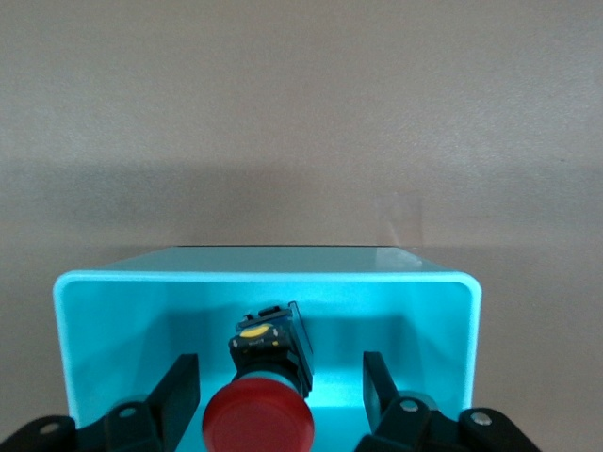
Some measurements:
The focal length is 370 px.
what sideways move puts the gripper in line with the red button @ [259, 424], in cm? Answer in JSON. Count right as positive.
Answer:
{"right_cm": -0.5}
